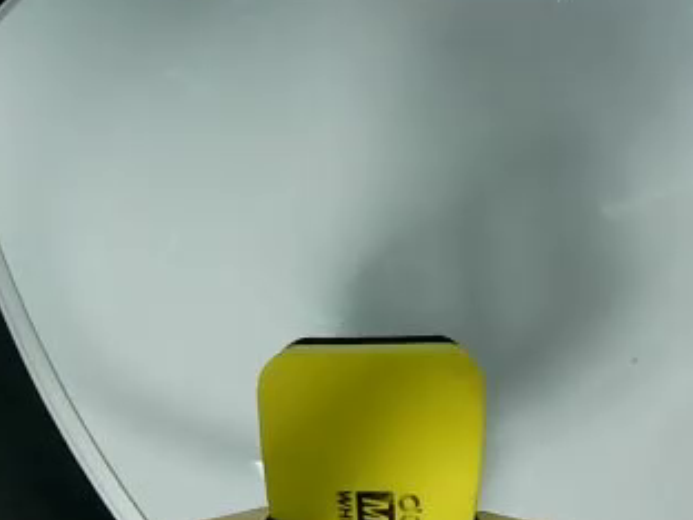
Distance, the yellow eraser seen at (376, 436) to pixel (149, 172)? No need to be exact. It's about 153 millimetres.
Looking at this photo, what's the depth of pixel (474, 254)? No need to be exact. I'd say 167 millimetres.
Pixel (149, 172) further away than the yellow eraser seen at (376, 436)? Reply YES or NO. YES.
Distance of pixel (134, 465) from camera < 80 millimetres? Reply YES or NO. NO.
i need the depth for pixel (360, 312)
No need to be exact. Depth: 171 millimetres.
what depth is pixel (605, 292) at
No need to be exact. I'd say 159 millimetres.
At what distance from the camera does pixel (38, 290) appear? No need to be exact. Approximately 193 millimetres.
